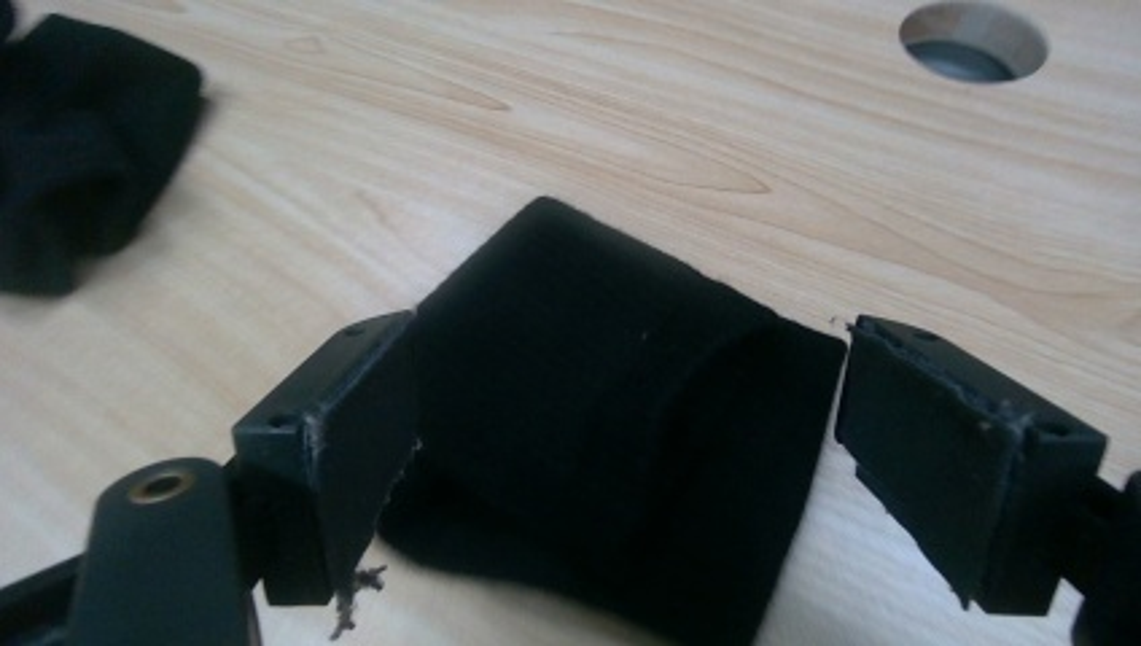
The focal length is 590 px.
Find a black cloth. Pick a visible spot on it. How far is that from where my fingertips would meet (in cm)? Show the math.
Where the fingertips would meet: pixel (615, 356), depth ≈ 11.2 cm
Black cloth: pixel (628, 391), depth ≈ 13.9 cm
Ahead = object depth - fingertip depth = 13.9 - 11.2 = 2.7 cm
Right of the fingertips ≈ 0.5 cm
Down from the fingertips ≈ 1.0 cm
Distance = √(ahead² + right² + down²) = √(2.7² + 0.5² + 1.0²) = 2.9 cm
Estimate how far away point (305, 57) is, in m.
0.244
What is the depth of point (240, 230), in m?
0.197
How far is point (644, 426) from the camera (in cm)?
13.5
